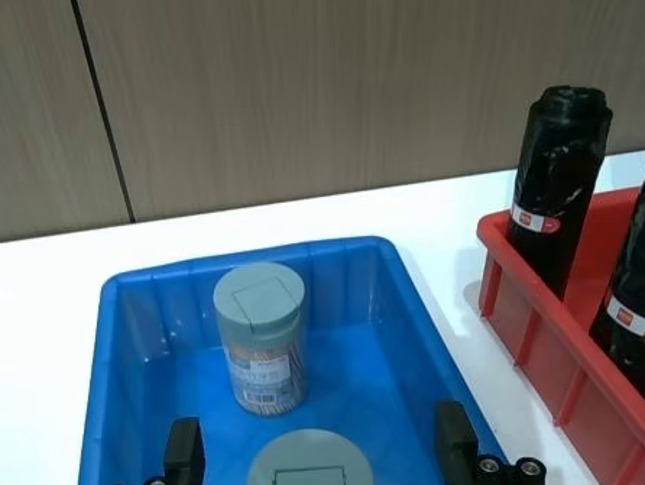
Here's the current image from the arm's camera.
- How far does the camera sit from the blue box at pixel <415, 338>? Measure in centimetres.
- I'd say 30.9 centimetres.
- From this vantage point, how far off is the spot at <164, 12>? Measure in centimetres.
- 41.4 centimetres or so.
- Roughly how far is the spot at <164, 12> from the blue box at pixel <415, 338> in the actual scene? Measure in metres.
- 0.297 metres
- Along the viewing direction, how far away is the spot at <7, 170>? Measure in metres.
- Somewhere near 0.452 metres.
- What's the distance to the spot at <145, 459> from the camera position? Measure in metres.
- The depth is 0.310 metres.
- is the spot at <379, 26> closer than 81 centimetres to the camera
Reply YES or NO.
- YES
